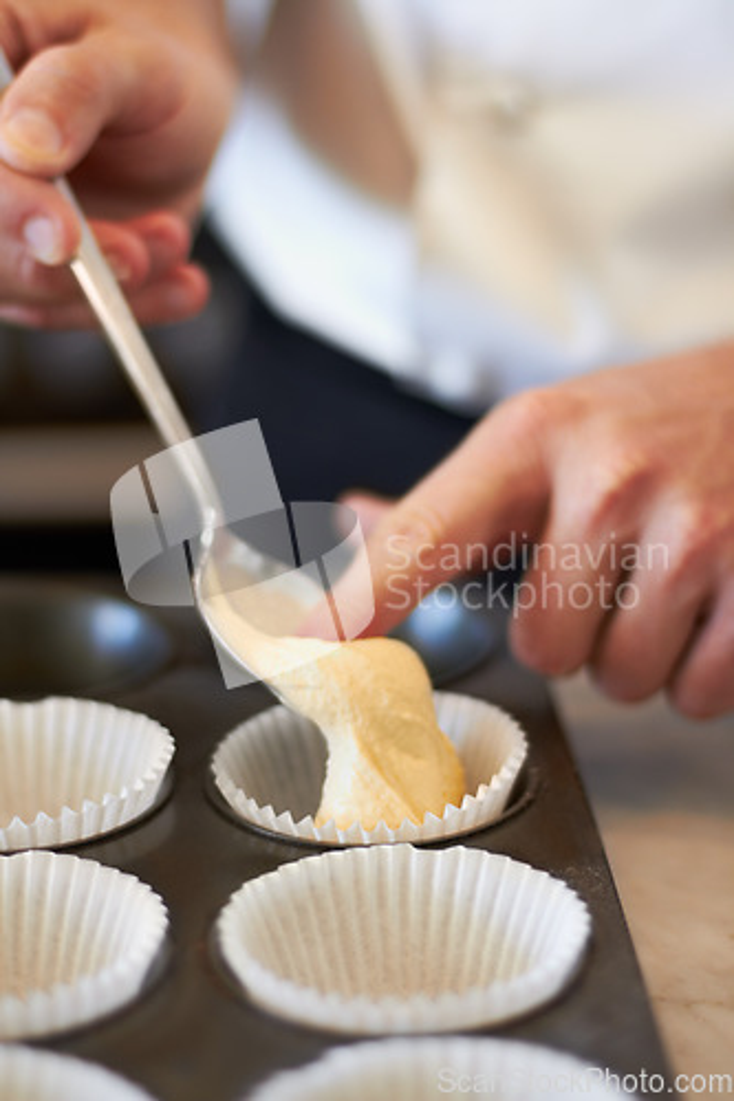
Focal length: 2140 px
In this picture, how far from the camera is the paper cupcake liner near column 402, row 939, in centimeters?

41 centimeters

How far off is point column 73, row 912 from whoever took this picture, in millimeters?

408 millimeters

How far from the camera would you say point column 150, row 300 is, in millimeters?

558 millimeters

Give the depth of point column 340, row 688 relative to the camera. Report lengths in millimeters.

438 millimeters

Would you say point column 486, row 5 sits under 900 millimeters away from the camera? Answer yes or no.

yes

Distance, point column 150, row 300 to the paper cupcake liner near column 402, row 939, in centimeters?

21 centimeters

